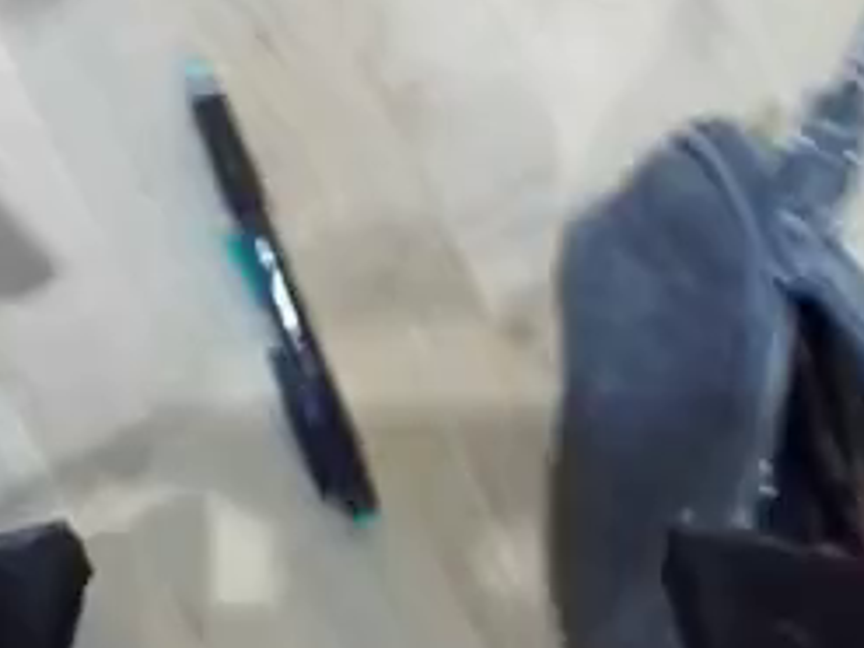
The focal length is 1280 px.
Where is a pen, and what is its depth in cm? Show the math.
Location: (320, 415)
Edge pixels: (189, 70), (357, 519)
Size in pixels = sqrt((357 - 189)^2 + (519 - 70)^2) = 479 px
Actual size: about 14.0 cm
Distance from the camera = focal length * actual size / size in pixels = 1280 * 14.0 / 479 = 37.4 cm
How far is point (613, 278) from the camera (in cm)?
35.2
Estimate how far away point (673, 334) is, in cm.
32.9
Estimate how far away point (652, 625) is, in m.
0.340
